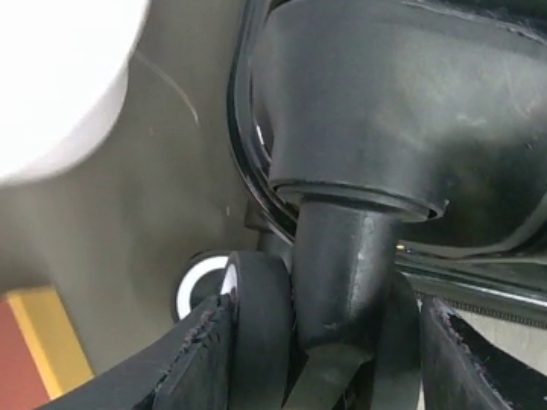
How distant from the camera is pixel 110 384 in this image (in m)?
0.089

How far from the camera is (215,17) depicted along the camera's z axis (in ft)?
1.184

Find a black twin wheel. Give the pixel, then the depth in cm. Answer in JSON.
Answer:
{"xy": [331, 356], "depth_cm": 12.9}

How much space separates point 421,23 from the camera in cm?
12.6

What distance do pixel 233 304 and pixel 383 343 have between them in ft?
0.118

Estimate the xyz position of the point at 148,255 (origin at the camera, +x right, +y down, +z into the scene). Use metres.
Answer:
(-0.073, 0.030, 0.349)

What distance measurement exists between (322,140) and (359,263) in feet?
0.091

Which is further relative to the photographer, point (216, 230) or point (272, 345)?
point (216, 230)

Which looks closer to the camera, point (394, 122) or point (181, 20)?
point (394, 122)

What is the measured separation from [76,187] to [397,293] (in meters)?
0.260

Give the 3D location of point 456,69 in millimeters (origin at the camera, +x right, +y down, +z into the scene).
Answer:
(40, -30, 125)

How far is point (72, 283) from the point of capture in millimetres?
346

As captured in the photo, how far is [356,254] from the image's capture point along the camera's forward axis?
12.6cm

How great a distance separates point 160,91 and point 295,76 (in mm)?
243

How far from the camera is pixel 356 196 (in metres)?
0.121

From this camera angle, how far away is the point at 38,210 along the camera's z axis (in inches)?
13.74

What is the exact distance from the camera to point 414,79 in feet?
0.403
